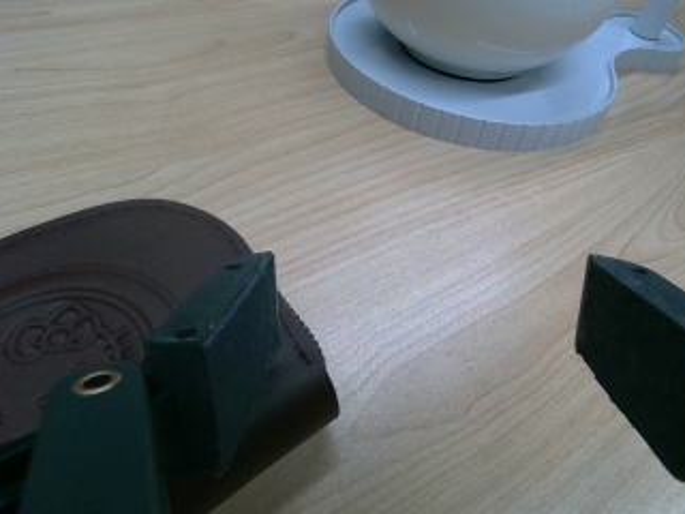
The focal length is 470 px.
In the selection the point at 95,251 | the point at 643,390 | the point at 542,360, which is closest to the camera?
the point at 643,390

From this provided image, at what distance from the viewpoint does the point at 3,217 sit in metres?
0.169

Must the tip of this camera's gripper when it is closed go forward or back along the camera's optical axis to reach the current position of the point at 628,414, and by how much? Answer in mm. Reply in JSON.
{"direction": "back", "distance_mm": 33}

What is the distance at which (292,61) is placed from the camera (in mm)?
259

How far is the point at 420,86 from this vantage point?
0.745ft

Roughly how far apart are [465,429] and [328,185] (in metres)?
0.110

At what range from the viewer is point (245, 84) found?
0.238 meters

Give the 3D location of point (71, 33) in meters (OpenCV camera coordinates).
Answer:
(-0.141, -0.117, 0.255)

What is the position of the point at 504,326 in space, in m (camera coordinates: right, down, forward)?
(0.055, 0.024, 0.155)

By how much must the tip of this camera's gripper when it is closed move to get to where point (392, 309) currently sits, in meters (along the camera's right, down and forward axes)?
(-0.002, 0.010, 0.044)

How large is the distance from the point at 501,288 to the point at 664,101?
20.8 centimetres

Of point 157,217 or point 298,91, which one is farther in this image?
point 298,91

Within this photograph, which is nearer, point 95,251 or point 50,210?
point 95,251

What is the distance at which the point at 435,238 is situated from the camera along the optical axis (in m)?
0.179

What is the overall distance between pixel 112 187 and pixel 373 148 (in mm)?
108

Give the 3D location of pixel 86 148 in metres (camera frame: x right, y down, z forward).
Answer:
(-0.103, -0.044, 0.196)

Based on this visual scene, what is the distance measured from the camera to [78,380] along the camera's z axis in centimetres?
6.7

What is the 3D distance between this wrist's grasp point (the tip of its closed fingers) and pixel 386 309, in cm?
4.5

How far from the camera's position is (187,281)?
0.400 ft

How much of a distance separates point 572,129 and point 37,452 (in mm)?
243

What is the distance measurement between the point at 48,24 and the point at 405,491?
0.287 meters

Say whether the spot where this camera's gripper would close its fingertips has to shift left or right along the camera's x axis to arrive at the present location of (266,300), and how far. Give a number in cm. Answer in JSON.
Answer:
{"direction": "left", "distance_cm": 3.4}

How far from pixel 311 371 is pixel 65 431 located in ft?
0.201

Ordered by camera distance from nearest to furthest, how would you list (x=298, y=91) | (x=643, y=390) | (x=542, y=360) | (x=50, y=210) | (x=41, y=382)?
(x=643, y=390), (x=41, y=382), (x=542, y=360), (x=50, y=210), (x=298, y=91)

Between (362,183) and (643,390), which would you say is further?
(362,183)

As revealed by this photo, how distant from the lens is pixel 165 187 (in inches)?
7.31

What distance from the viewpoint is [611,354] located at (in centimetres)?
8.3
